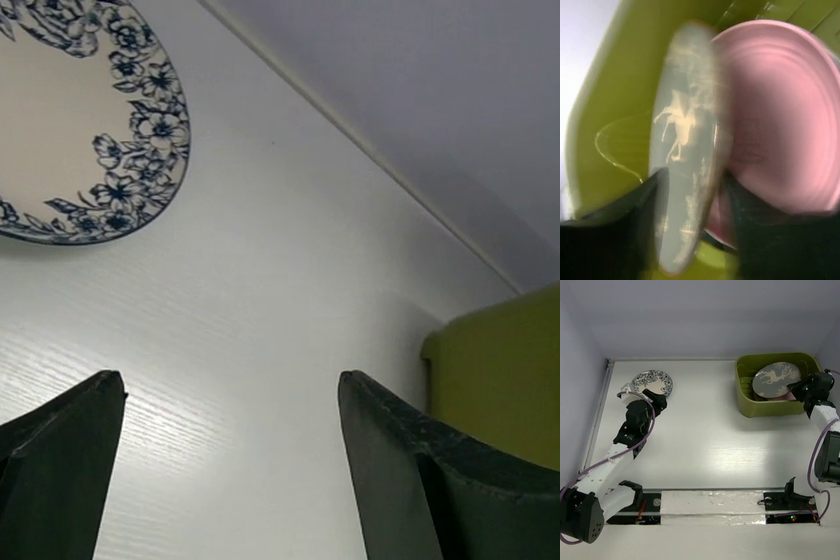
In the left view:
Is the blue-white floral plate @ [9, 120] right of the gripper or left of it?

left

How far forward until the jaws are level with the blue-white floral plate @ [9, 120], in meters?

approximately 0.206 m

